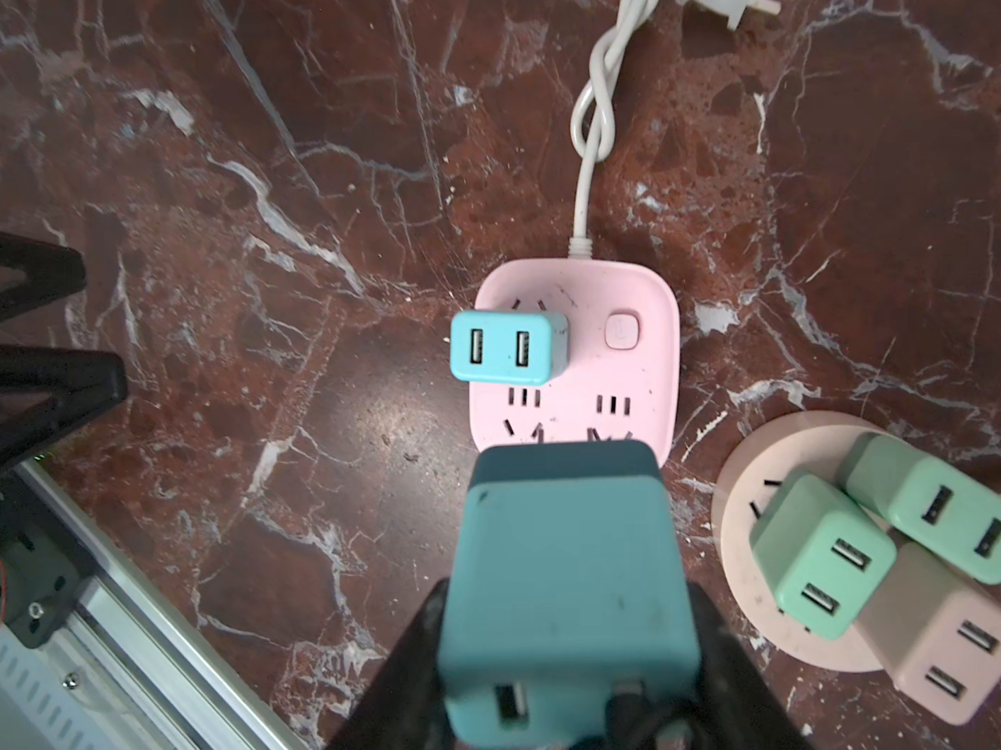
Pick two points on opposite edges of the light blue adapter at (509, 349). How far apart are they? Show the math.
Actual size: about 2.6 cm
Edge pixels: (509, 312), (509, 384)
Apparent size = 384 - 312 = 72 px
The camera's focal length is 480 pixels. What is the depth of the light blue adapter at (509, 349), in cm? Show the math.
Depth = focal length * actual size / apparent size = 480 * 2.6 / 72 = 17.3 cm
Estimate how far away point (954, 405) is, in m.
0.222
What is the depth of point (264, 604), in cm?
29.1
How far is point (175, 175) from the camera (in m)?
0.293
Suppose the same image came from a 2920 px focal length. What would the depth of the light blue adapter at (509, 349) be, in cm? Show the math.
Depth = focal length * actual size / apparent size = 2920 * 2.6 / 72 = 105.4 cm
